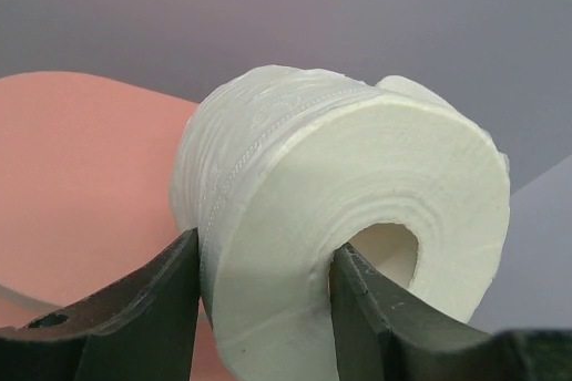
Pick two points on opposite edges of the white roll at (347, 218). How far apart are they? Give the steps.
Physical span ≈ 10.3 cm
Edge pixels: (200, 267), (506, 166)
Span in pixels = √((506 - 200)² + (267 - 166)²) = 322 px
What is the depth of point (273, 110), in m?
0.13
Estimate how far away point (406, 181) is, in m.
0.13
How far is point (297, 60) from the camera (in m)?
0.42
